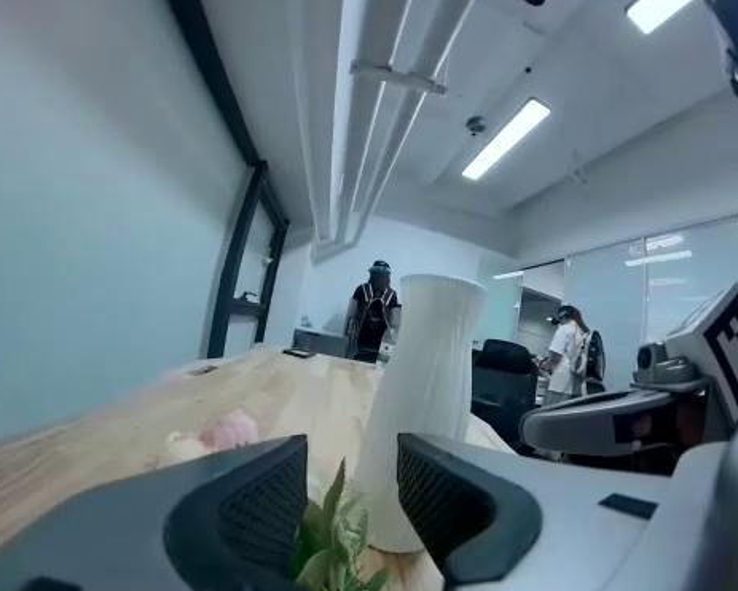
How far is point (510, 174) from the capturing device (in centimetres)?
310.4

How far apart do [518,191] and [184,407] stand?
451.6cm

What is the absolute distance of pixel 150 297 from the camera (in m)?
0.711

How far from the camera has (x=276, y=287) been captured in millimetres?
2195

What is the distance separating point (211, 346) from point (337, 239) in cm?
244.0

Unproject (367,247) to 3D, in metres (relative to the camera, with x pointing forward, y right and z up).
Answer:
(3.483, -0.021, 0.698)

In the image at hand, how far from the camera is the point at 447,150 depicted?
296.8 cm

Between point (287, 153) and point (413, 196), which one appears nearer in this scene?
point (287, 153)

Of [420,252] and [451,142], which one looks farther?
[420,252]

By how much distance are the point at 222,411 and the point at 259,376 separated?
25.6 cm

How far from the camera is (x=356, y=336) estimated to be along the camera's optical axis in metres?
2.259

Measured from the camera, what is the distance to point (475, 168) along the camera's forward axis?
2.470 metres

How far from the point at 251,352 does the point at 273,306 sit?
54.28 inches

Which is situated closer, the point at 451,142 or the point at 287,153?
the point at 287,153

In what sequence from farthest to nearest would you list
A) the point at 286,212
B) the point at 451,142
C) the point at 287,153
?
the point at 451,142
the point at 286,212
the point at 287,153

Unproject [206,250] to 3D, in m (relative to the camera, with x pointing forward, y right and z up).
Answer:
(1.077, -0.819, 0.244)

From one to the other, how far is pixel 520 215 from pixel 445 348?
15.940ft

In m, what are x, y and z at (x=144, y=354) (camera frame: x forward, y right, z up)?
(0.690, -0.860, -0.205)

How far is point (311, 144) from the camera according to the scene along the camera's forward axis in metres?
1.463

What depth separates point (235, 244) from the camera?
1.249 metres

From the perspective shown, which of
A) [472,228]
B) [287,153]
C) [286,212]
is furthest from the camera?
[472,228]

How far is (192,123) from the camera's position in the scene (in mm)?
709

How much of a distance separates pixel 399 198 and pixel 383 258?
3.397 feet
